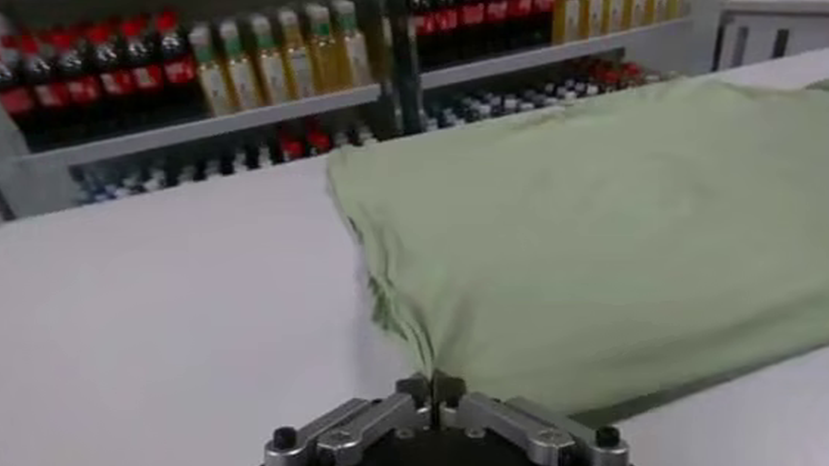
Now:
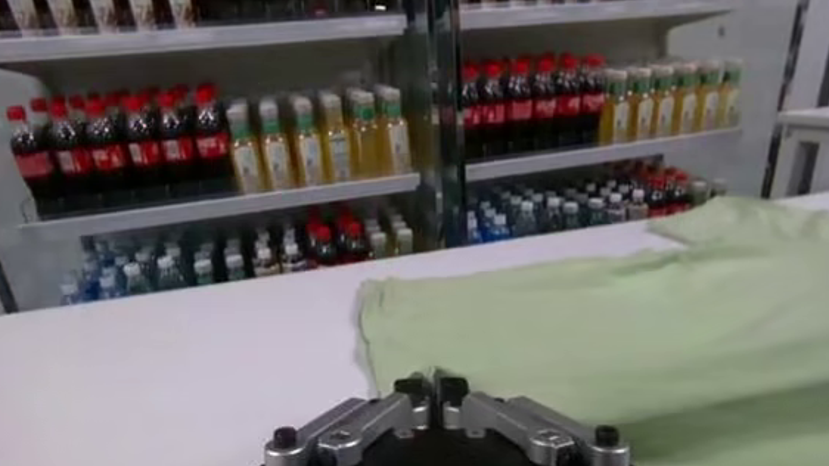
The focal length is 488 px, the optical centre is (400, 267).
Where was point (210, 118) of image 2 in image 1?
[174, 43]
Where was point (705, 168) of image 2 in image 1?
[658, 62]
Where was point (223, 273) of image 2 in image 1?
hidden
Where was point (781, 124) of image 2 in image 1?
[724, 11]
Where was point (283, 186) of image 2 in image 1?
[252, 106]
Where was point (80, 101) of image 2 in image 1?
[47, 34]
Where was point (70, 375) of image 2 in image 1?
[86, 249]
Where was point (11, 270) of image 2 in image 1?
[13, 201]
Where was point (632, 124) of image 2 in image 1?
[583, 21]
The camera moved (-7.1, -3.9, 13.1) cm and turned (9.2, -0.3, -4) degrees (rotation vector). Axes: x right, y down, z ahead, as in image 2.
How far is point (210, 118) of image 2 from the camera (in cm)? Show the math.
In image 1: (174, 43)
Lens distortion: small
Without the rotation = (174, 43) rotated by (-9.2, 0.3, 4) degrees = (203, 119)
Parallax in x = 203 - 210 = -7 px, too small to triangulate
Estimated depth ≈ 108.3 cm
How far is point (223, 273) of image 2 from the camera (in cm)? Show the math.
In image 1: hidden, so can't triangulate
Estimated depth ≈ 122.8 cm
